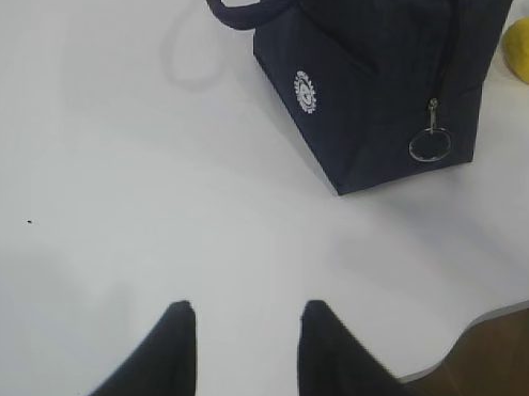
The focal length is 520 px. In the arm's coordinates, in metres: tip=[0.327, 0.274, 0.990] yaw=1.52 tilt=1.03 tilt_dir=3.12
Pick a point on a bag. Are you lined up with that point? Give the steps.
Bag: pixel (387, 57)
Where the gripper would land if it went straight down: below the picture
Gap right in the picture ≈ 0.087 m
Gap up in the picture ≈ 0.231 m
Picture right, in the arm's axes = (cos(yaw), sin(yaw)) = (cos(1.52), sin(1.52)) = (0.051, 0.999)
Picture up, in the arm's axes = (-sin(yaw), cos(yaw)) = (-0.999, 0.051)
Move = gap right × picture right + gap up × picture up = 0.087 × (0.051, 0.999) + 0.231 × (-0.999, 0.051) = (-0.226, 0.099) m
New position = tip + move = (0.327, 0.274) + (-0.226, 0.099) = (0.101, 0.373) m
Distance to move = √((-0.226)² + 0.099²) = 0.247 m
Lined up (within 0.02 m)? 0.247 ≥ 0.02, so no
